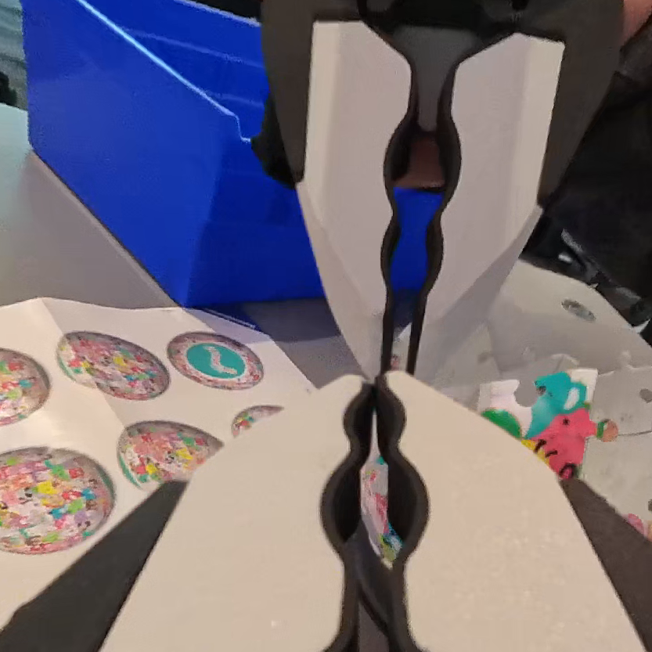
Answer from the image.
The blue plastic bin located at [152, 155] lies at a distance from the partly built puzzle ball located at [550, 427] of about 9.9 in.
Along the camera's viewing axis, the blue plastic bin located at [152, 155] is 13.0 in out.
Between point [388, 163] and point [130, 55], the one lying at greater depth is point [130, 55].
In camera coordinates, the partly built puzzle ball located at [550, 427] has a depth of 5.6 in.
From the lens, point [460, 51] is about 7.4 in away.
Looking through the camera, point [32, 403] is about 9.6 in away.
